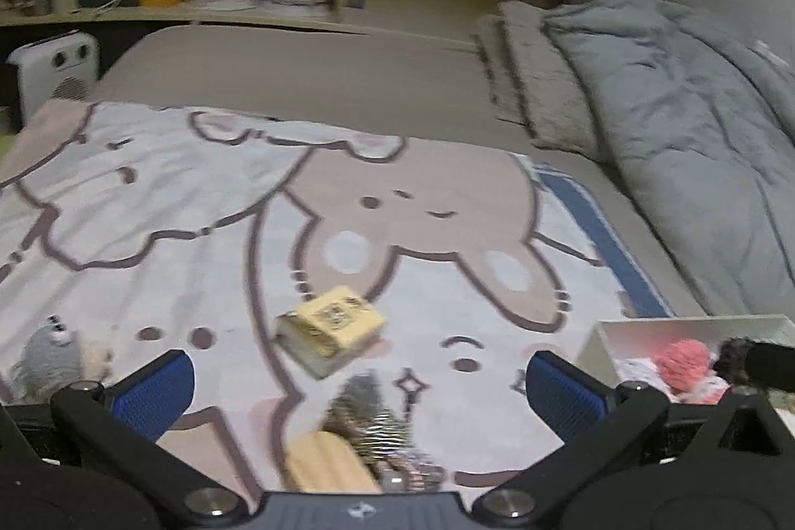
Between the cartoon-rabbit blanket at (105,204) and the small yellow cardboard box at (333,331), the lens is nearest to the small yellow cardboard box.
The width across the small yellow cardboard box at (333,331) works out to eight centimetres.
The vector from the cartoon-rabbit blanket at (105,204) to the small yellow cardboard box at (333,331) has a length of twenty-eight centimetres.
